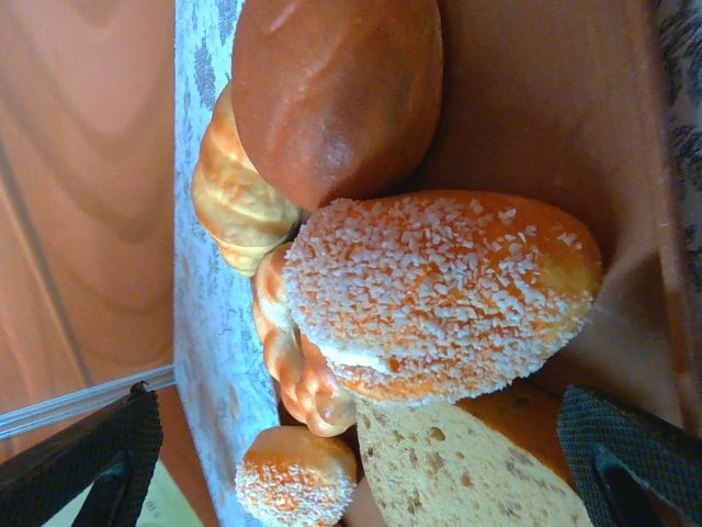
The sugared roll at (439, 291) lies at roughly 9.5 cm from the camera.
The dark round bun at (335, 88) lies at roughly 11.6 cm from the camera.
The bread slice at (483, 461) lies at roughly 11.8 cm from the camera.
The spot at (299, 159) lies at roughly 13.2 cm from the camera.
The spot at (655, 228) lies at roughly 9.4 cm from the camera.
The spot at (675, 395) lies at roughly 9.7 cm from the camera.
